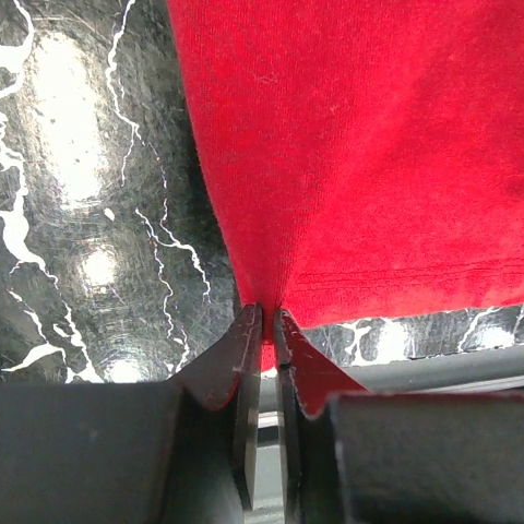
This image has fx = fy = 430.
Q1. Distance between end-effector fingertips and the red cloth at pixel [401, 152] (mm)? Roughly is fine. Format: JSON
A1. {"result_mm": 72}

